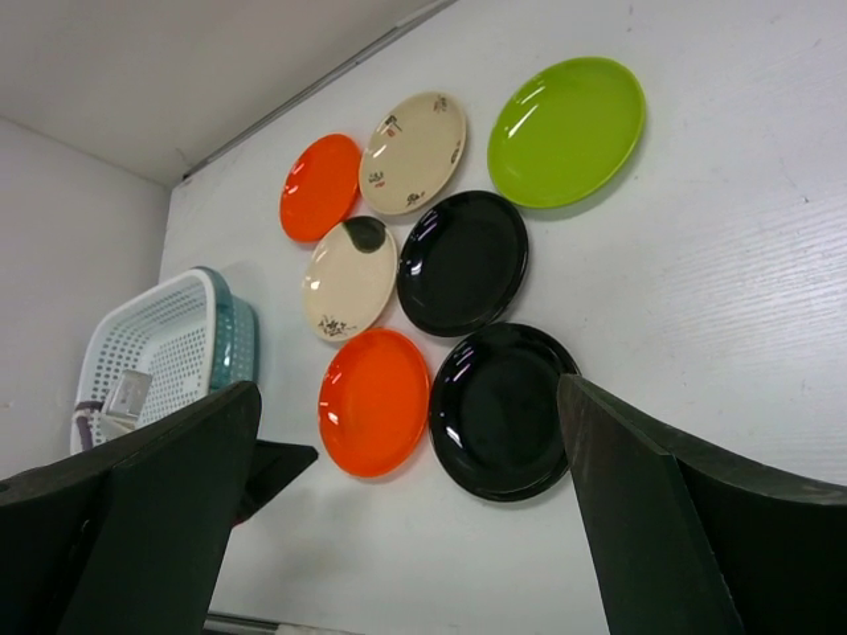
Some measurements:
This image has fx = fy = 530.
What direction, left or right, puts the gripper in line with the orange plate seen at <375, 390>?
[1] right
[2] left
[2] left

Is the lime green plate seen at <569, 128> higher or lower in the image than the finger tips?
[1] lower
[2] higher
[2] higher

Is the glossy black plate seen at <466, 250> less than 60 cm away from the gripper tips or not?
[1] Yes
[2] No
[1] Yes

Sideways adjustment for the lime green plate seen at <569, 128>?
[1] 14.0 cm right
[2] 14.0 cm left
[1] 14.0 cm right

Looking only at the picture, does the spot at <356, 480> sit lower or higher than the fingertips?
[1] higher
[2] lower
[2] lower

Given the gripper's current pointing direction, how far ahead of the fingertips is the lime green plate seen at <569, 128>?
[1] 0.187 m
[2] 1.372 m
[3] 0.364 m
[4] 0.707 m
[3] 0.364 m

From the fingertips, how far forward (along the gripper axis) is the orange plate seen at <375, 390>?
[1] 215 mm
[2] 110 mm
[1] 215 mm

